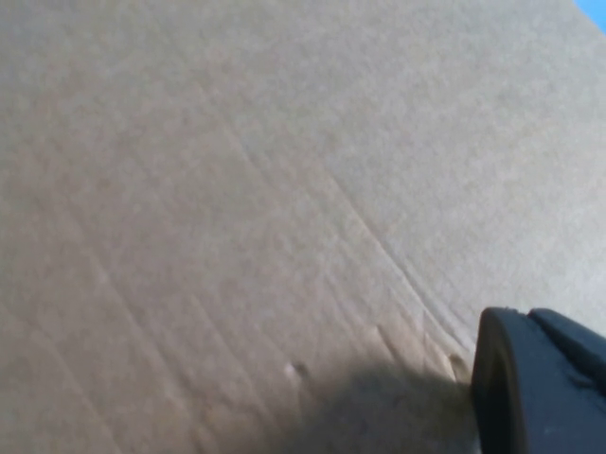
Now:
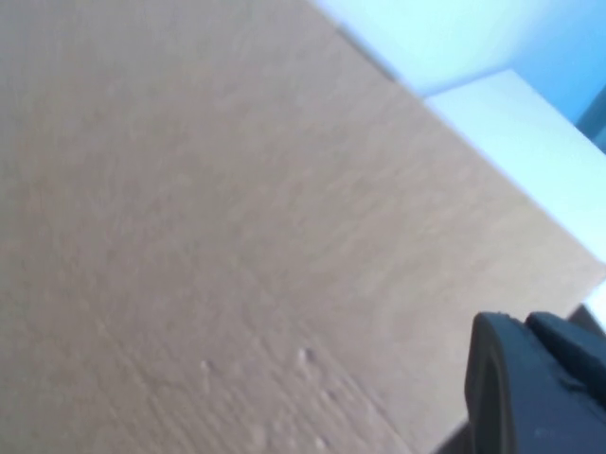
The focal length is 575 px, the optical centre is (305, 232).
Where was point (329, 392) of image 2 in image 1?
hidden
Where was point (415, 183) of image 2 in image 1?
[589, 98]
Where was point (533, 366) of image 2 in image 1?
on the gripper
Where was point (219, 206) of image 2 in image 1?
[346, 99]
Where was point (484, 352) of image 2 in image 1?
on the gripper
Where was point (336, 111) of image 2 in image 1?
out of view
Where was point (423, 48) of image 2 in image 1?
out of view
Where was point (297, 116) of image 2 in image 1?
out of view
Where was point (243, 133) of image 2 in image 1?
out of view
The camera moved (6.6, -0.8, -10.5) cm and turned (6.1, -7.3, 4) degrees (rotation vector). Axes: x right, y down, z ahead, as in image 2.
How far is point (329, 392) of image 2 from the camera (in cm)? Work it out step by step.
In image 1: hidden, so can't triangulate
Depth by eye ≈ 23.5 cm
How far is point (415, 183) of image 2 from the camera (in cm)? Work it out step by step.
In image 1: (589, 98)
Lens distortion: small
Without the rotation = (589, 98) rotated by (-6.1, 7.3, -4) degrees = (670, 131)
Parallax in x = 670 - 415 = 255 px
Pixels from centre = 670 - 305 = 365 px
Depth = (focal length · move right - pixels from centre · move ahead) / parallax = (575 · 6.6 - 365 · (-10.5)) / 255 = (3795 - (-3832.5)) / 255 = 7627.5 / 255 = 29.9 cm
